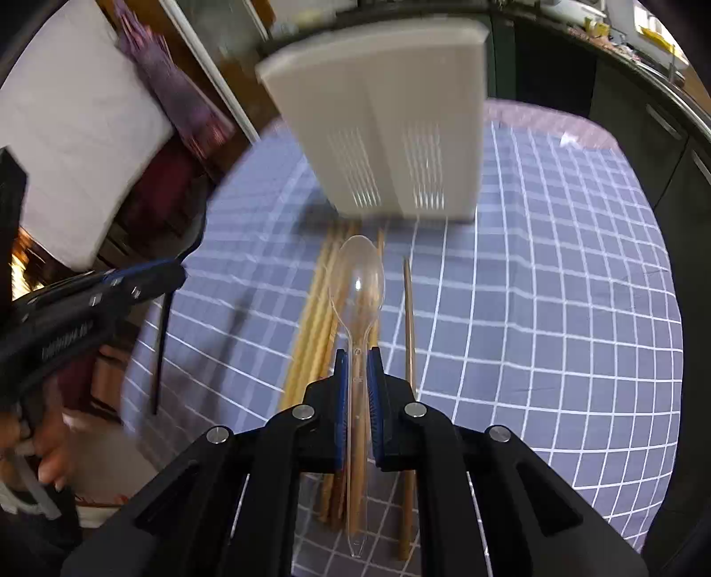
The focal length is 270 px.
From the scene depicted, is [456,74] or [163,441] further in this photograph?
[163,441]

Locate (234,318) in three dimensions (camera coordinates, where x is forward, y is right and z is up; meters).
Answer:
(0.242, -0.112, -0.024)

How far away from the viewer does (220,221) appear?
0.33 m

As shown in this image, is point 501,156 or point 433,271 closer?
point 433,271

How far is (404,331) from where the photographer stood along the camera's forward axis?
0.19m

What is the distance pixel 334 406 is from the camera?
0.273ft

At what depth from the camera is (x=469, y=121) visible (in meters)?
0.12

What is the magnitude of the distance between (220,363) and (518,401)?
243 mm

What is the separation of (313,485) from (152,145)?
124.5 centimetres

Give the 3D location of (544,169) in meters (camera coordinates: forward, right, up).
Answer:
(0.216, 0.202, 0.131)

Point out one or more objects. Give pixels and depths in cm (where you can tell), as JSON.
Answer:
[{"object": "single chopstick", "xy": [409, 337], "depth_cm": 18.6}, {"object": "clear plastic spoon", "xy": [359, 284]}]

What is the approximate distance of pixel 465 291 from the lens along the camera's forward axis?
0.19m

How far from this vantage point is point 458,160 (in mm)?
147

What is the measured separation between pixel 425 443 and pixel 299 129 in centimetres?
18.1

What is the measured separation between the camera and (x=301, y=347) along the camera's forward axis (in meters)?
0.21

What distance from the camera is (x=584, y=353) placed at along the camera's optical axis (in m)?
0.14

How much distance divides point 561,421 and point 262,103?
1531 mm
